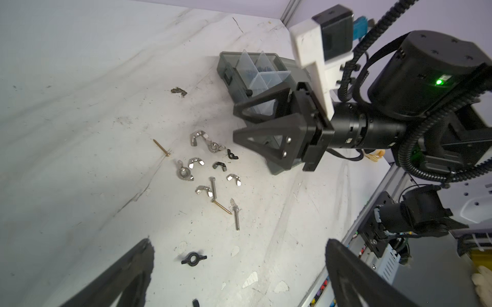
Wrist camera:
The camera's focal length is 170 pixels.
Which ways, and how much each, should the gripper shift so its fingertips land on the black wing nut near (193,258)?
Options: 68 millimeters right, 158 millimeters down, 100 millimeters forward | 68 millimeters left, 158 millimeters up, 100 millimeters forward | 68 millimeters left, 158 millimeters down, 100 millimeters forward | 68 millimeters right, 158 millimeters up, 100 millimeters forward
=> 68 millimeters left, 158 millimeters down, 100 millimeters forward
